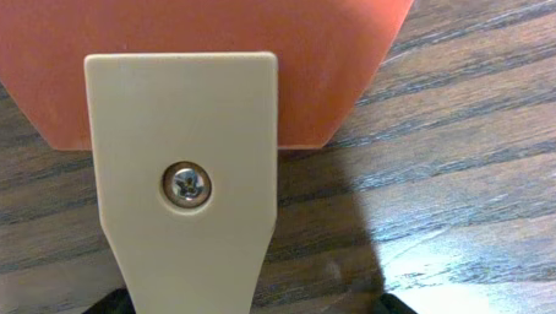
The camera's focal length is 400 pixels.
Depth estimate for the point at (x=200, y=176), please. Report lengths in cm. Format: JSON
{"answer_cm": 6.9}

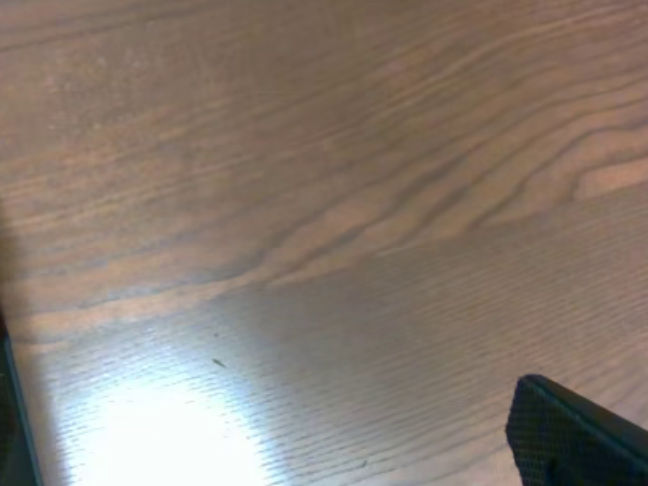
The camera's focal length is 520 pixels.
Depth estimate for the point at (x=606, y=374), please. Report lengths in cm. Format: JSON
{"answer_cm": 40.4}

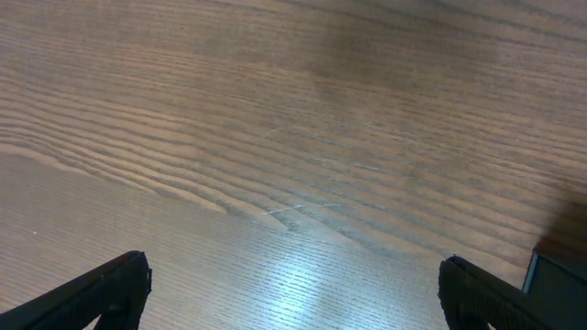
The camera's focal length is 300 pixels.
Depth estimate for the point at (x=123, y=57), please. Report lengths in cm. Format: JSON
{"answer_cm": 30.6}

